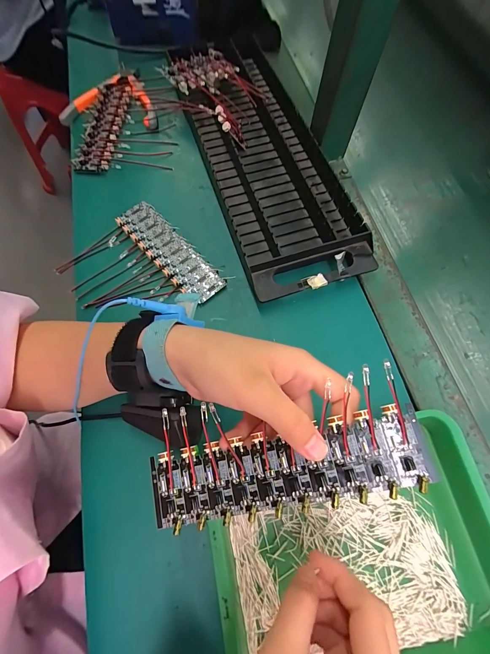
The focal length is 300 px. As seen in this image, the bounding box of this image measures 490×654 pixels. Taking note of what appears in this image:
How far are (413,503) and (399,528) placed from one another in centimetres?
2.4

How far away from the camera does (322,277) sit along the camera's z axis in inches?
12.15

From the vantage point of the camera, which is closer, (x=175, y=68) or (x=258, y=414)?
(x=258, y=414)

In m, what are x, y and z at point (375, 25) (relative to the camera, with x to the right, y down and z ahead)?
(0.113, -0.259, 0.258)

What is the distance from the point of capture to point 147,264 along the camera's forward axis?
1.126ft

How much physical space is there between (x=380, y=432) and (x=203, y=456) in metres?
0.107

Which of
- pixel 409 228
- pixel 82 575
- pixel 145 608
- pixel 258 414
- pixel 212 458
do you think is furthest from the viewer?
pixel 409 228

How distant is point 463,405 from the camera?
0.927ft

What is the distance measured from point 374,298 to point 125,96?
452 mm

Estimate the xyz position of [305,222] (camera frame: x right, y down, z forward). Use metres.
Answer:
(0.072, -0.123, 0.355)

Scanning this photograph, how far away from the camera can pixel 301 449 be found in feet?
0.533

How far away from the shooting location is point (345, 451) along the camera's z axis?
0.566ft

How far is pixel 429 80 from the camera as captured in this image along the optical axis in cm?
38.4

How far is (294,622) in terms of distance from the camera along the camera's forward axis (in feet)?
0.512

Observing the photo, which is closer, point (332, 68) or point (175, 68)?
point (332, 68)

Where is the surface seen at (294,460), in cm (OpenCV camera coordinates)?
(2.9, 7.9, 17.8)

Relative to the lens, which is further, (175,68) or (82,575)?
(175,68)

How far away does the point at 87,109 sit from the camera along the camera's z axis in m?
0.441

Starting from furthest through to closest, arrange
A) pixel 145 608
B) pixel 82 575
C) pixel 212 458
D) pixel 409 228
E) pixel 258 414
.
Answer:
pixel 409 228
pixel 82 575
pixel 145 608
pixel 212 458
pixel 258 414

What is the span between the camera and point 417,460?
0.164 metres

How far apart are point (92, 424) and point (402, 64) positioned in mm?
519

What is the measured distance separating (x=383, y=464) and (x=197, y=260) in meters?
0.261

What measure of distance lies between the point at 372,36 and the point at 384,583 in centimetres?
45.4
